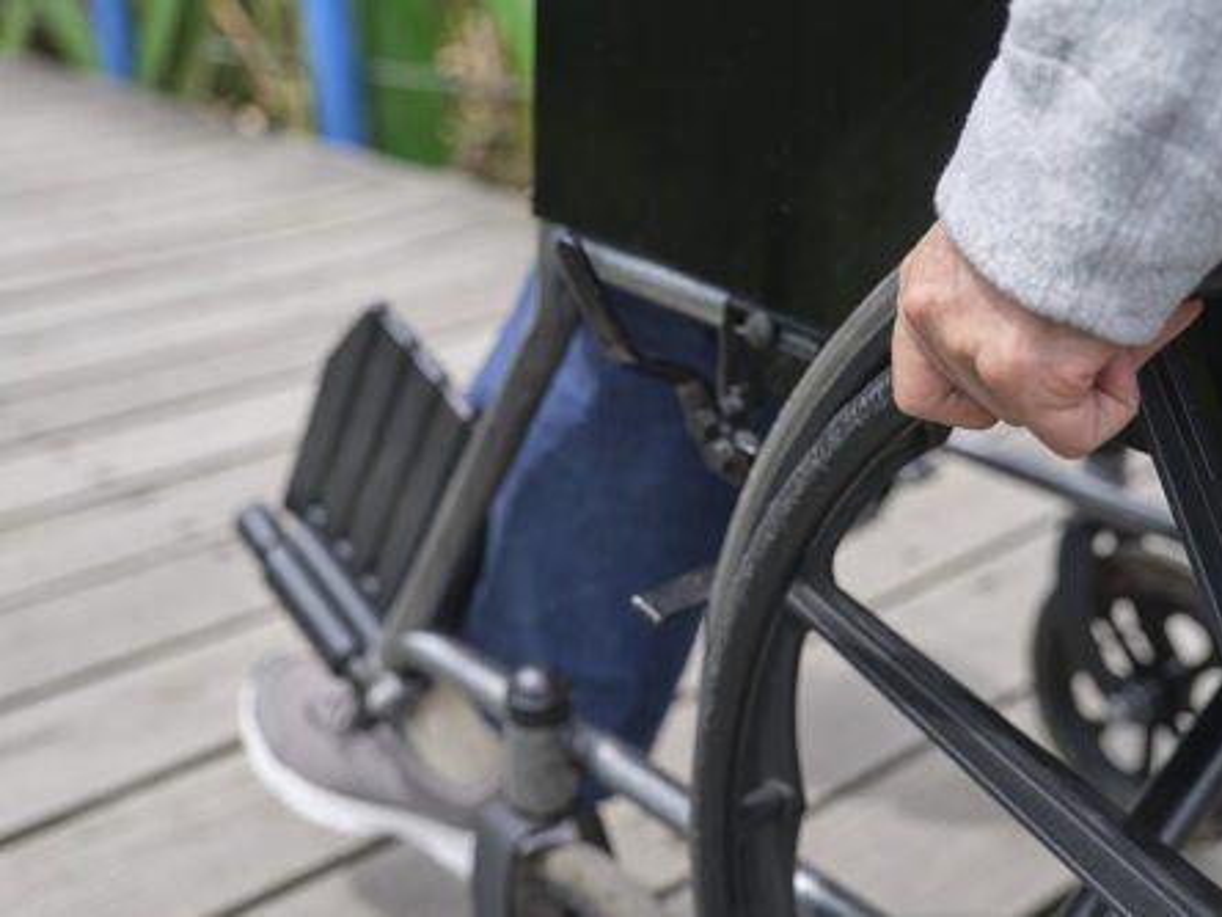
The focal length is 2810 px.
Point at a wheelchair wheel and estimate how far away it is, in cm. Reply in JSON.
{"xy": [760, 620], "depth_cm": 165.2}
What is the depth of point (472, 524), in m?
2.026
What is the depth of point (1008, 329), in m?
1.376
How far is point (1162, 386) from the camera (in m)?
1.462
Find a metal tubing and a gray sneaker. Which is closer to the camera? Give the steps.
Metal tubing: pixel (485, 458), depth ≈ 198.7 cm
Gray sneaker: pixel (356, 764), depth ≈ 229.7 cm
Depths: 198.7 < 229.7
Answer: metal tubing
